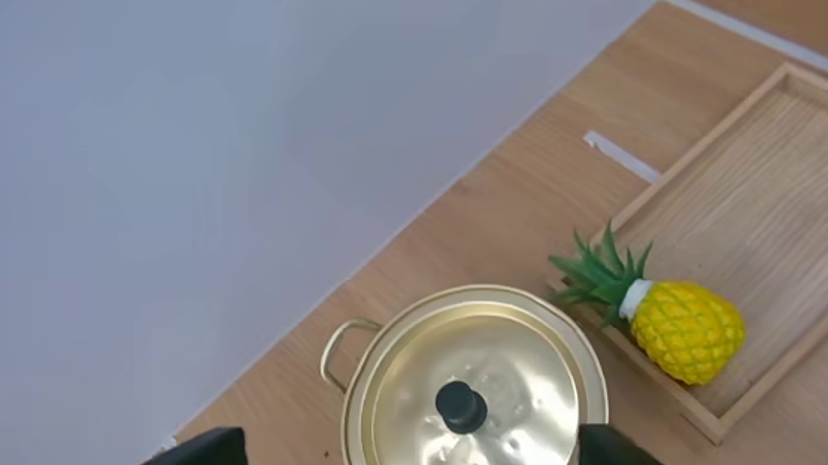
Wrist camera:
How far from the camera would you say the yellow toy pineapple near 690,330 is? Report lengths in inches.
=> 13.6
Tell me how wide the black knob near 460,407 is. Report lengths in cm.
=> 2.5
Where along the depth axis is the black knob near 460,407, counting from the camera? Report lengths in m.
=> 0.330
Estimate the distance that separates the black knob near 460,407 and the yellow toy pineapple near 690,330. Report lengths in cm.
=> 14.4
